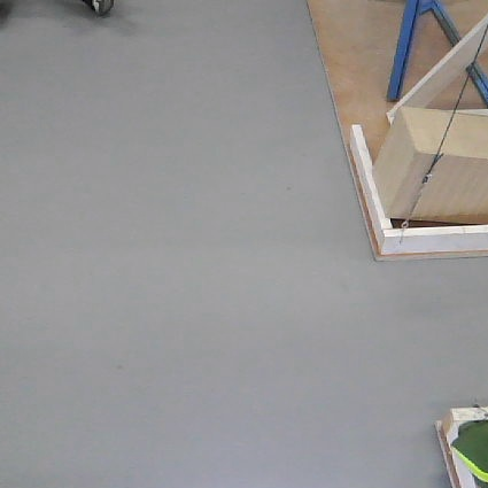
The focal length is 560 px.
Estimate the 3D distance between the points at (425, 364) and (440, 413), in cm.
14.4
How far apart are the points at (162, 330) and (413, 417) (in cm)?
69.4
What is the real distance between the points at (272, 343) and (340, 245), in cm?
41.2
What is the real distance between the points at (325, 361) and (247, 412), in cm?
24.6
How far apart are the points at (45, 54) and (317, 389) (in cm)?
198.9
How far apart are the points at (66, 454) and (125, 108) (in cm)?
138.4
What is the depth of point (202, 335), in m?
1.532
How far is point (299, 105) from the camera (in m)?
2.218
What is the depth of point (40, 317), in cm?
158.8
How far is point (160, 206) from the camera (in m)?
1.860
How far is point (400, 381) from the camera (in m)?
1.442
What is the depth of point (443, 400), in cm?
141.2
